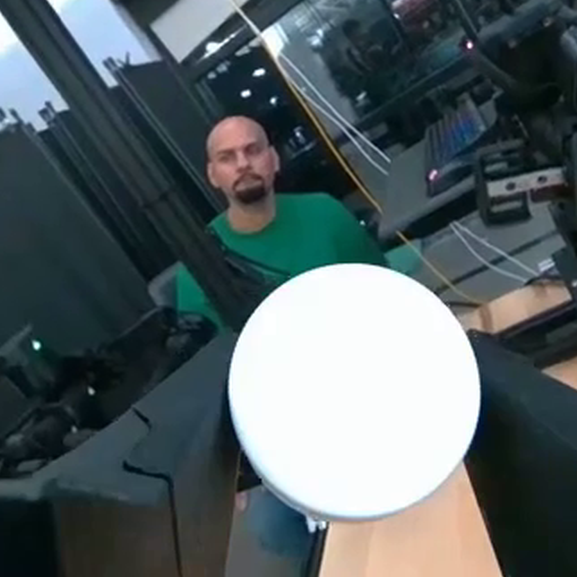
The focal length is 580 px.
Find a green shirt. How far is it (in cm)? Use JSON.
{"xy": [316, 237], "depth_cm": 145.3}
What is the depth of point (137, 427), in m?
0.07
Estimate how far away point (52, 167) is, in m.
2.43
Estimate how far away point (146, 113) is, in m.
2.72
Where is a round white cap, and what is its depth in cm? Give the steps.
Position in the image: (355, 384)
Edges: (310, 271), (397, 510)
Span in the image = √((397 − 310)² + (510 − 271)²) = 254 px
Physical span ≈ 3.5 cm
Depth = focal length × physical span / span in the image = 580 × 3.5 / 254 = 8.0 cm
